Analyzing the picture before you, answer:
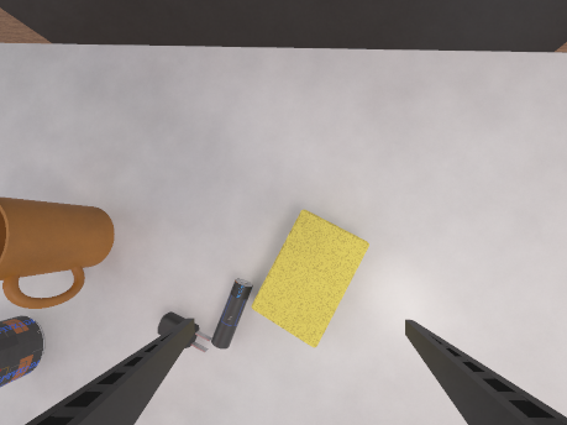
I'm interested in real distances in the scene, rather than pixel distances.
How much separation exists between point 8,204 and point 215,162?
0.19m

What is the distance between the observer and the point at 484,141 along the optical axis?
0.24 meters

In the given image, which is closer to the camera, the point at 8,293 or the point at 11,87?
the point at 8,293

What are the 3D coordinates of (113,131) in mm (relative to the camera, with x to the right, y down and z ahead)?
(-231, -111, 327)

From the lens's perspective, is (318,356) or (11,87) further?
(11,87)

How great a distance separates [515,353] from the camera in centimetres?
22.7

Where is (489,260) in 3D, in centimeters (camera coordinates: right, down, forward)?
(20.5, 4.6, 23.7)

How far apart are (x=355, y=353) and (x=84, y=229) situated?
1.074 feet

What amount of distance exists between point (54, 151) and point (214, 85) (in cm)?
24.9

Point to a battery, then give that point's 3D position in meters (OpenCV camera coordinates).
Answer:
(231, 314), at (-0.054, 0.107, 0.258)

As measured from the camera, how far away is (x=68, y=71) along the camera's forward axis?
349 millimetres

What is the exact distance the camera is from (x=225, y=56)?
305 millimetres

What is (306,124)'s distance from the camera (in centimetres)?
28.0

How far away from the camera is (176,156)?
0.31 m

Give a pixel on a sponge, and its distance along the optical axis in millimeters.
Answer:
(310,277), 238 millimeters

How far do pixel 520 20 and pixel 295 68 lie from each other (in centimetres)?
43.7

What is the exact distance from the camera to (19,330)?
299mm

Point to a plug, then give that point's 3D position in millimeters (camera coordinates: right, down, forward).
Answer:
(176, 319), at (-120, 119, 275)

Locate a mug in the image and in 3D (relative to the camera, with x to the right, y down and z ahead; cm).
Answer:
[35, 244], at (-23.3, 2.9, 23.0)

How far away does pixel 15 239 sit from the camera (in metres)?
0.21
